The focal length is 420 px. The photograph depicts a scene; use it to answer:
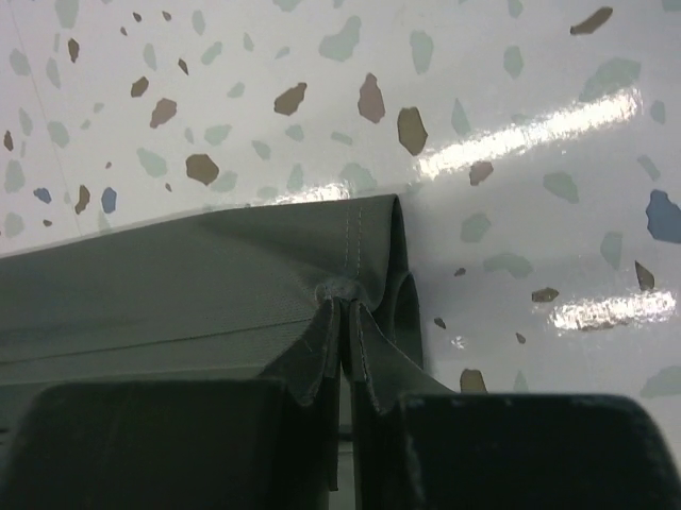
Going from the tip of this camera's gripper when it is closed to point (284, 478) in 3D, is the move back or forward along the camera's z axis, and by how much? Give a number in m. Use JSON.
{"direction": "back", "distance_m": 0.110}

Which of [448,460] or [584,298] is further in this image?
[584,298]

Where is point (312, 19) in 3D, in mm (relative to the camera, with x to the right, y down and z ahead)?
(-17, -109, 187)

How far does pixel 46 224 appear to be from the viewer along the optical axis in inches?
10.59

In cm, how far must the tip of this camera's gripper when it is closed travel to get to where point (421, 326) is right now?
5.8

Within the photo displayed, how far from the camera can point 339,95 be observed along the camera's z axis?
189mm

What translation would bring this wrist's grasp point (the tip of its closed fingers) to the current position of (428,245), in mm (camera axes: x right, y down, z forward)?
(37, -25, 37)

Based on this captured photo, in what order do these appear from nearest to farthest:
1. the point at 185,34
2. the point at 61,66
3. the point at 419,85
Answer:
the point at 419,85 < the point at 185,34 < the point at 61,66

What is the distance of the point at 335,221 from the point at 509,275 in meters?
0.081

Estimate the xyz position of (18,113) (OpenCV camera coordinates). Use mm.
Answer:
(-208, -94, 261)

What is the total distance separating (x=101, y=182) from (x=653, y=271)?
0.283 meters

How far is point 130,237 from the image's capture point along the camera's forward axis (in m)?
0.244

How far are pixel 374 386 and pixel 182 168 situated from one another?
0.628 feet

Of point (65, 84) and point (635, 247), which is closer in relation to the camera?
point (635, 247)

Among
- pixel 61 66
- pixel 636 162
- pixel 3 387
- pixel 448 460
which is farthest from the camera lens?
pixel 3 387

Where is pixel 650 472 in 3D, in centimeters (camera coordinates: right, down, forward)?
(2.2, 1.5, 3.0)

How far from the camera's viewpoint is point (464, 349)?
0.189 metres

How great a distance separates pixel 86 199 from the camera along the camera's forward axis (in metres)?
0.253

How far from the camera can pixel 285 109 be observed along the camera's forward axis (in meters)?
0.199

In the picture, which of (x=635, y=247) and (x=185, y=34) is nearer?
(x=635, y=247)

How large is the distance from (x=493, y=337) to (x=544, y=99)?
0.100m

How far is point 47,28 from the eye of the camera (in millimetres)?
241

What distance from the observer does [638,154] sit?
15.4 cm

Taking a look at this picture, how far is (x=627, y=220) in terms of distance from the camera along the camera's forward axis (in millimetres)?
159

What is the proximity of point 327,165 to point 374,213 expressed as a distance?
3.2 centimetres

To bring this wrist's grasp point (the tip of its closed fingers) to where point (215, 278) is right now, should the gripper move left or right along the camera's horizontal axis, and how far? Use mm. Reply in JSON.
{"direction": "left", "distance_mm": 70}

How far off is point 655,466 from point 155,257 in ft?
0.808
